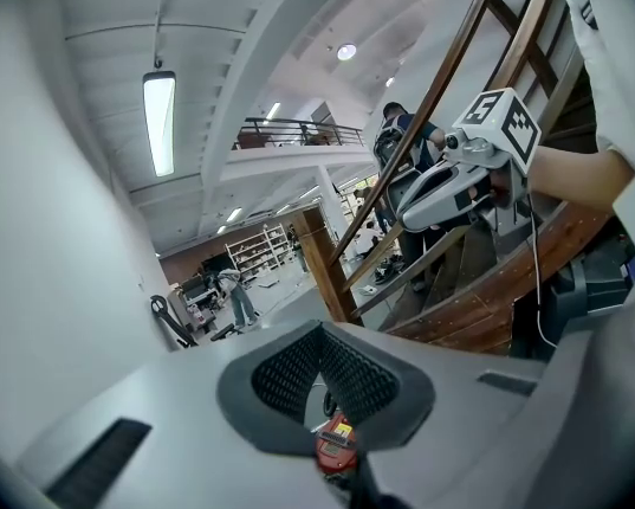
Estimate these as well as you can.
Question: depth from camera for the spot at pixel (216, 309)
Options: 2.59 m | 5.21 m
Answer: 5.21 m

Question: Which is the closer of the two, the spot at pixel (276, 264) or the spot at pixel (266, 123)?
Options: the spot at pixel (266, 123) | the spot at pixel (276, 264)
Answer: the spot at pixel (266, 123)

Question: Estimate, in the real 3D scene, the distance from the spot at pixel (276, 264) to the spot at pixel (266, 123).
Options: 2.14 m | 4.11 m
Answer: 4.11 m

Question: Find the distance between the spot at pixel (342, 122) and the camera.
Options: 7.46 m | 4.93 m | 17.07 m | 11.28 m
Answer: 4.93 m

Question: At what distance from the camera does the spot at pixel (312, 184) appear?
Options: 3.52 m | 5.06 m
Answer: 5.06 m

Question: Out of the spot at pixel (263, 251) and the spot at pixel (481, 302), which one is the farther away?
Options: the spot at pixel (481, 302) | the spot at pixel (263, 251)
Answer: the spot at pixel (263, 251)

